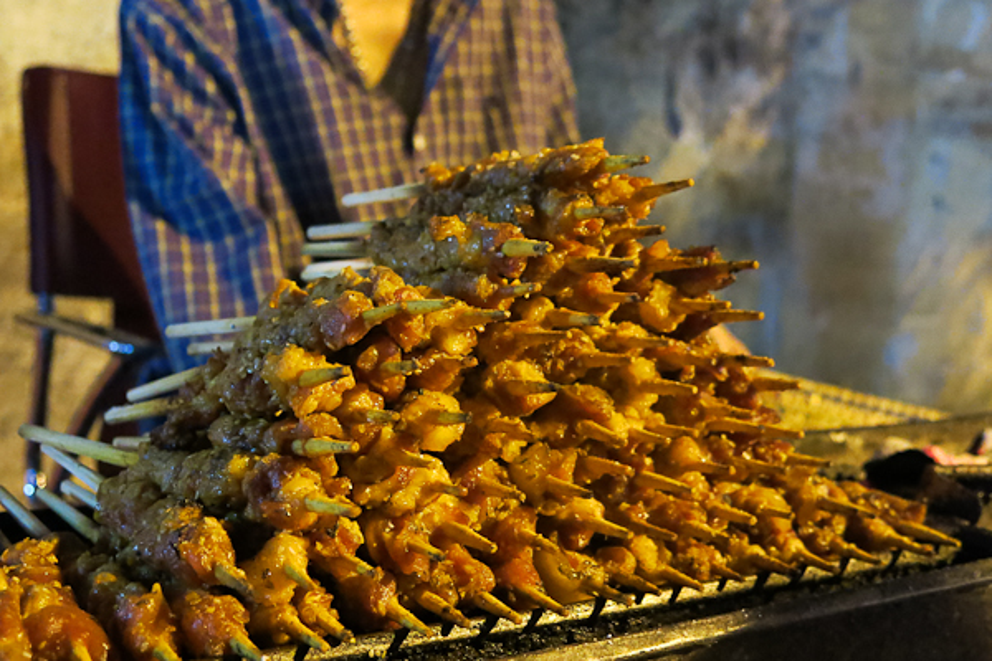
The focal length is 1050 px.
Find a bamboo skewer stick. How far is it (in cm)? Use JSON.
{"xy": [78, 445], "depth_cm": 62.6}
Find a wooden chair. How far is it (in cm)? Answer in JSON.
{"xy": [81, 238], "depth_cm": 122.5}
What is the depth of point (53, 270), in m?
1.212
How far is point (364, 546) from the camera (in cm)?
59.1
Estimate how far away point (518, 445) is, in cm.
61.4
